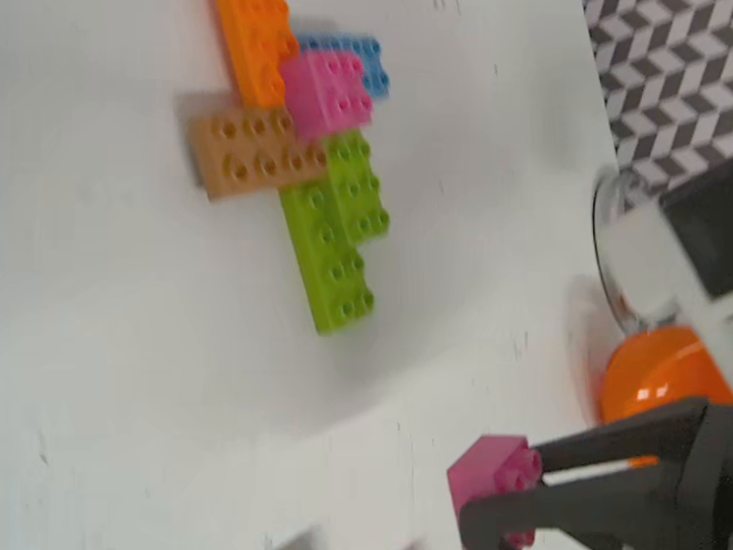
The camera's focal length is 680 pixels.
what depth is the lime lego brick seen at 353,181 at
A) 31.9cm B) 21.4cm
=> A) 31.9cm
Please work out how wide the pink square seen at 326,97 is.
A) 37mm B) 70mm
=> A) 37mm
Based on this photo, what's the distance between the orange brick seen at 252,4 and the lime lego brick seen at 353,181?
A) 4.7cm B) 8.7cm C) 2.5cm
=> B) 8.7cm
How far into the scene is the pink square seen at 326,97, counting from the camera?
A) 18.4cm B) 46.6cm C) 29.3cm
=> C) 29.3cm
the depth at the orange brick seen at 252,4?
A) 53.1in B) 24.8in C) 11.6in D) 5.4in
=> C) 11.6in
